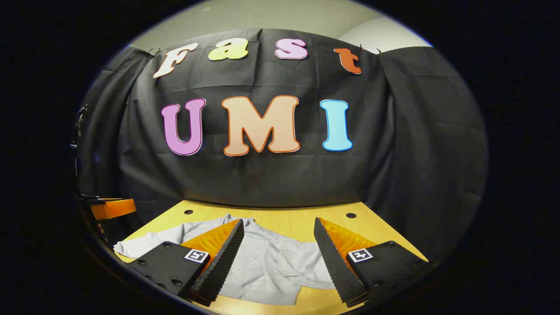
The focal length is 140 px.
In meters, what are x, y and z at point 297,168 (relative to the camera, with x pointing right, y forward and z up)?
(0.093, 0.757, -0.047)

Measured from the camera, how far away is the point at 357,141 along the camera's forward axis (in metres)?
0.779

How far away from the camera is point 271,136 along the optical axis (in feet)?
2.437

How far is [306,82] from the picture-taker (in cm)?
74.6

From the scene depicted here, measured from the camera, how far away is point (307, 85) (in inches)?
29.40

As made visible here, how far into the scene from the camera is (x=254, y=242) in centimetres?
42.5

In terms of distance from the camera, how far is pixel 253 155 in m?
0.739

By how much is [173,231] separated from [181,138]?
1.850 ft

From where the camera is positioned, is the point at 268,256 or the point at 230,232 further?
the point at 268,256

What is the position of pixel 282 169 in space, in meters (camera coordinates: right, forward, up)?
(0.012, 0.754, -0.055)

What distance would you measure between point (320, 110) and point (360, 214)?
713 mm

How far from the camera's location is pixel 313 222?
2.001ft

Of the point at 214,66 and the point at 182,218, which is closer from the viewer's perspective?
the point at 182,218

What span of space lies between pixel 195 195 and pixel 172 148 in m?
0.352

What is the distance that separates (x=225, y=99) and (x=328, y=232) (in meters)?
0.830

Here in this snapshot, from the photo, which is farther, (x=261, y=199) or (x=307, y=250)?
(x=261, y=199)

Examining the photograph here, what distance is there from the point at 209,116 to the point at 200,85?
0.851 feet

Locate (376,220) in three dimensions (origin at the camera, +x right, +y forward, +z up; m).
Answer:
(0.493, 0.541, -0.350)

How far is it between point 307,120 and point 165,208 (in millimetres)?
1137

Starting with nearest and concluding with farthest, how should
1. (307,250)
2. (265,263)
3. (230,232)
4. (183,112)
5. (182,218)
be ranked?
(230,232), (265,263), (307,250), (182,218), (183,112)

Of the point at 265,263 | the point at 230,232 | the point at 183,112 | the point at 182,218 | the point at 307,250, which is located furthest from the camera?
the point at 183,112

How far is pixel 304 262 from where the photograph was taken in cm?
35.5

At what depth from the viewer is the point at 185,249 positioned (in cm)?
6.1
